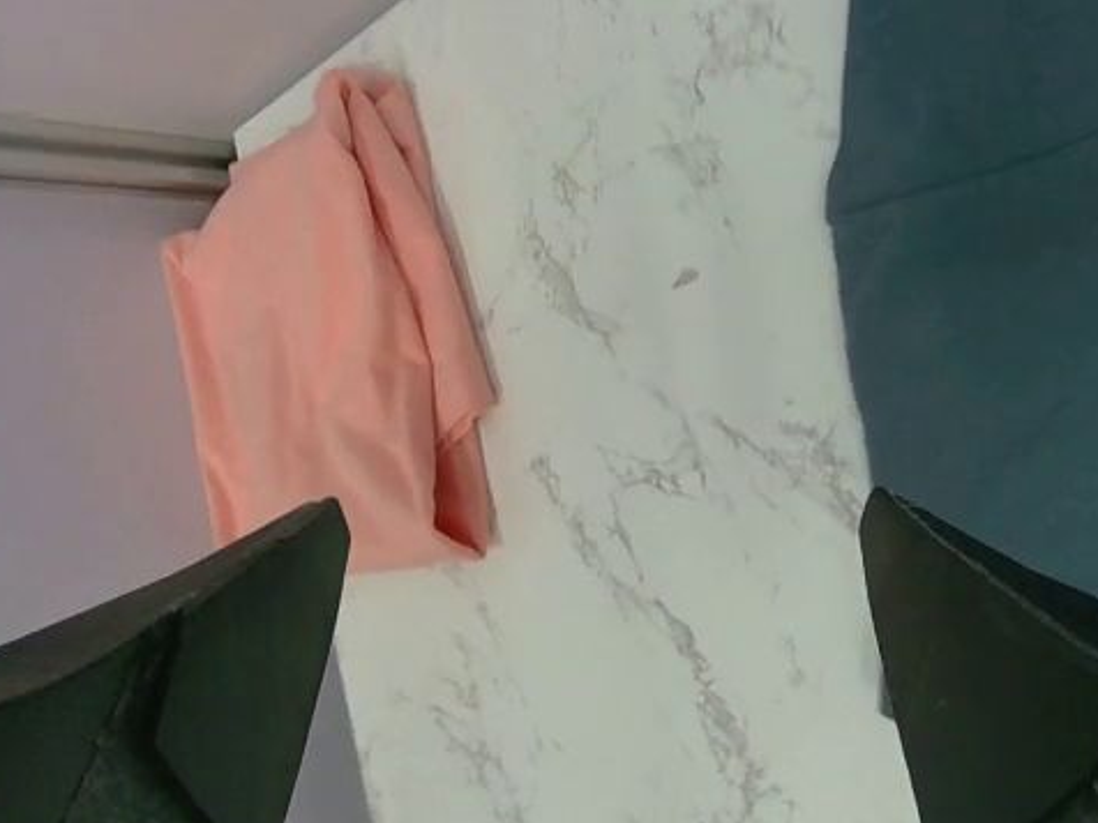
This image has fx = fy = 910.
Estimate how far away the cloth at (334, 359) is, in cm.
44.9
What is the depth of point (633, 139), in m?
0.350
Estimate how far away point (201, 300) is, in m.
0.539
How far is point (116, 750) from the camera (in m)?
0.080
